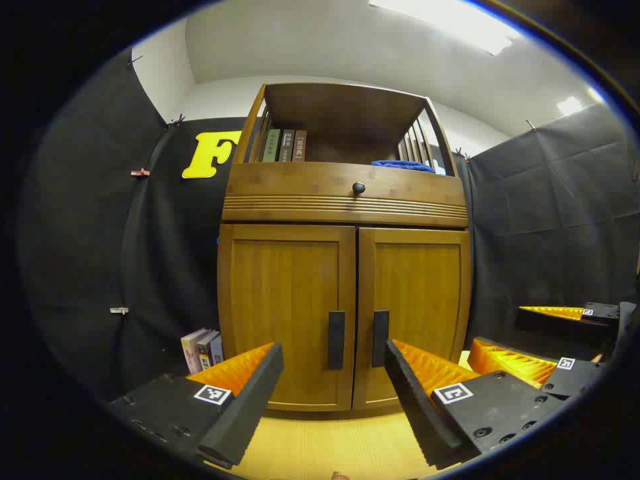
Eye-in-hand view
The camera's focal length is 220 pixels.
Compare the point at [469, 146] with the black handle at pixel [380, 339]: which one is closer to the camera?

The nearer one is the black handle at pixel [380, 339].

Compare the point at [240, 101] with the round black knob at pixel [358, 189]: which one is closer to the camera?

The nearer one is the round black knob at pixel [358, 189].

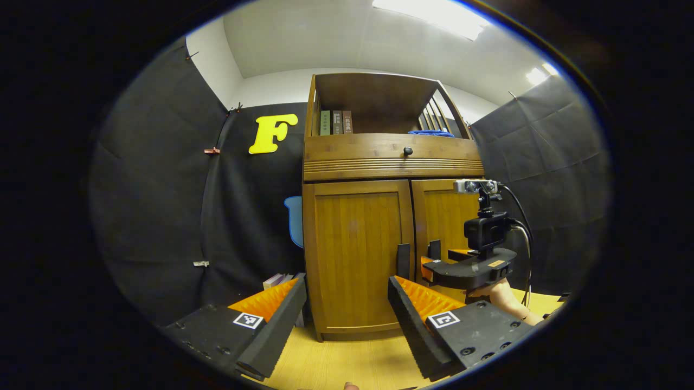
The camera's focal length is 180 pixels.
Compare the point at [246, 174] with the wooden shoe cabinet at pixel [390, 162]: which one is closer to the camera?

The nearer one is the wooden shoe cabinet at pixel [390, 162].

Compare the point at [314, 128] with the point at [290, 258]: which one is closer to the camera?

The nearer one is the point at [314, 128].

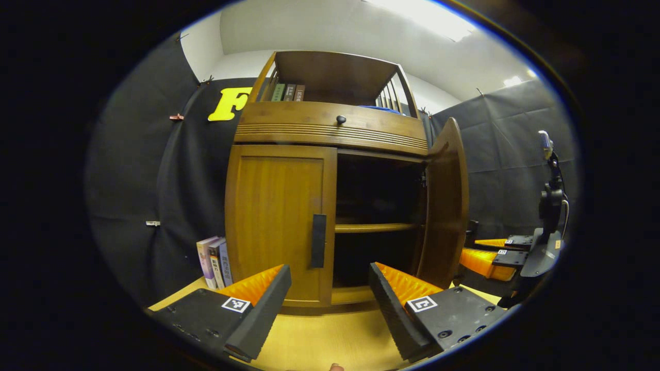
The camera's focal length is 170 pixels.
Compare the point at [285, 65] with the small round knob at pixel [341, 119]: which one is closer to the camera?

The nearer one is the small round knob at pixel [341, 119].

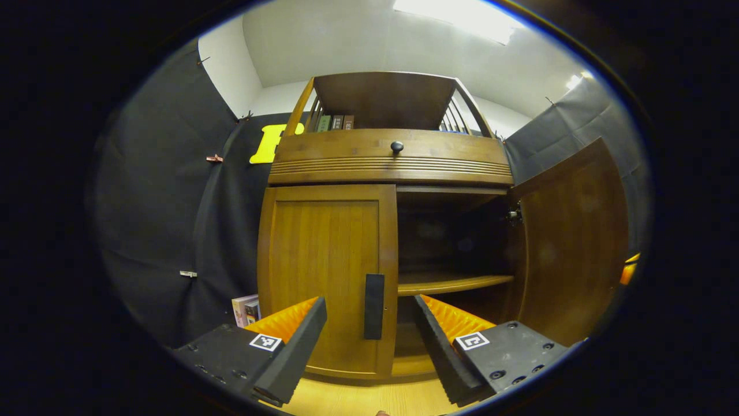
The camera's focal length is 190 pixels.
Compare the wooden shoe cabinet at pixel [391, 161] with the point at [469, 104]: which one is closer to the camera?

The nearer one is the wooden shoe cabinet at pixel [391, 161].

